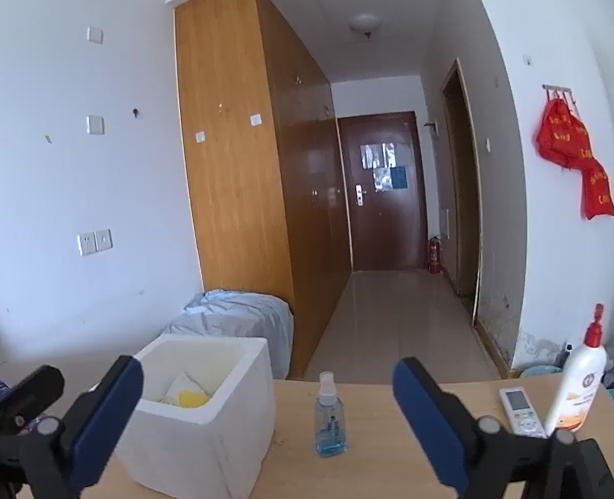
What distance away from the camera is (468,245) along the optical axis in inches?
104.43

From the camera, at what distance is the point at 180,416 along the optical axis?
9.48 inches

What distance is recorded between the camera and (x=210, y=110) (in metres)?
1.65

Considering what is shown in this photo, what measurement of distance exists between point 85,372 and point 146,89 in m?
1.45

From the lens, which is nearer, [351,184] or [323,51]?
[323,51]

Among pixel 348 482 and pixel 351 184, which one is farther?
pixel 351 184

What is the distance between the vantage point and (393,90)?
11.888 ft

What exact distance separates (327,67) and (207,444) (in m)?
3.77

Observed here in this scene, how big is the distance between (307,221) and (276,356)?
0.94m

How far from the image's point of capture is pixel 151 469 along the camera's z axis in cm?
27.1

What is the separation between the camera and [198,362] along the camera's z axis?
0.41 metres

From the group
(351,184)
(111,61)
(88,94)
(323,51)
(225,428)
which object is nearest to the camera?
(225,428)

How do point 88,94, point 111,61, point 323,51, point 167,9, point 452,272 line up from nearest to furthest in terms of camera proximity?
point 88,94 → point 111,61 → point 167,9 → point 323,51 → point 452,272

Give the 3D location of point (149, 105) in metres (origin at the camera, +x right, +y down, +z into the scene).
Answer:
(-0.821, -0.801, 1.424)

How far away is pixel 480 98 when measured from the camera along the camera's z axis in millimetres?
1626

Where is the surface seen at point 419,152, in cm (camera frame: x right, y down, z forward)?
(144.2, -123.5, 369.8)

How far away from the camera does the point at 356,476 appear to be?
321 millimetres

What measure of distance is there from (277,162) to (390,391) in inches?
53.74

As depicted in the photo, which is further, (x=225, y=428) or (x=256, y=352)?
(x=256, y=352)

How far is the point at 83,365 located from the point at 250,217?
3.762 ft

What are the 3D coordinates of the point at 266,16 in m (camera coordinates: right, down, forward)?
(-0.200, -1.505, 1.603)

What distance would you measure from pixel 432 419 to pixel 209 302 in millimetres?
1780

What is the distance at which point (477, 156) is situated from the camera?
195.7 cm
